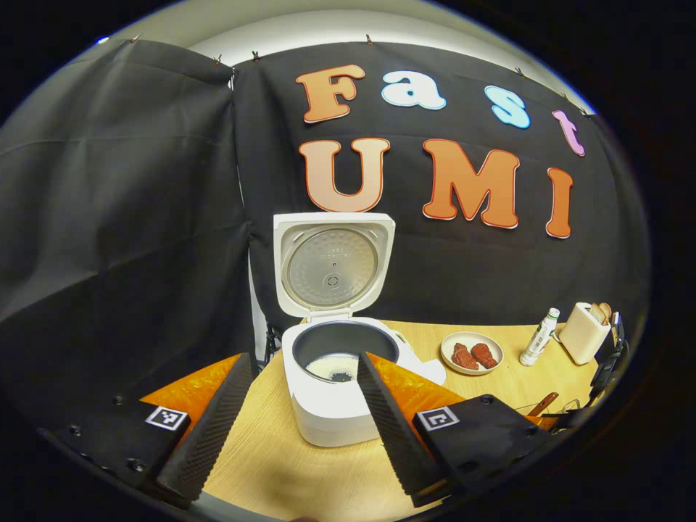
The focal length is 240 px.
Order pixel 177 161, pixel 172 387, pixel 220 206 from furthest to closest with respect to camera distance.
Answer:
pixel 220 206 > pixel 177 161 > pixel 172 387

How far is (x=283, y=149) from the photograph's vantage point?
2.600 ft

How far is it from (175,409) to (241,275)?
95.0cm

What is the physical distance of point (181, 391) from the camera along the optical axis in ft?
0.235

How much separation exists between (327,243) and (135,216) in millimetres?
490

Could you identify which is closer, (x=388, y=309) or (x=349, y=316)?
(x=349, y=316)

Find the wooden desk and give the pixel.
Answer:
(288, 464)

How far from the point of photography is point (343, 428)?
226 mm

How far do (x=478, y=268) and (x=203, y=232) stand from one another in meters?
0.956

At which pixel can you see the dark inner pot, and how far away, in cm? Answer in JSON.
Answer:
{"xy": [344, 353], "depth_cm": 51.8}

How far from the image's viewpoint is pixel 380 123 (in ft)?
2.182

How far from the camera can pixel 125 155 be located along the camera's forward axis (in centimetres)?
31.0

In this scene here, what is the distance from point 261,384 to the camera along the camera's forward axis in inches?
17.52

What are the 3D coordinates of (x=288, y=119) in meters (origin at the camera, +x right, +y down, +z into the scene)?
(-0.202, -0.636, 0.737)

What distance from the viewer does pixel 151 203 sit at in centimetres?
43.4

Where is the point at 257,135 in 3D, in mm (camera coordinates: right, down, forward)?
(-343, -590, 762)

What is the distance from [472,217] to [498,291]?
31.2 centimetres

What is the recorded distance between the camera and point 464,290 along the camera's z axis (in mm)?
757

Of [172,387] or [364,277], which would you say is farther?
[364,277]
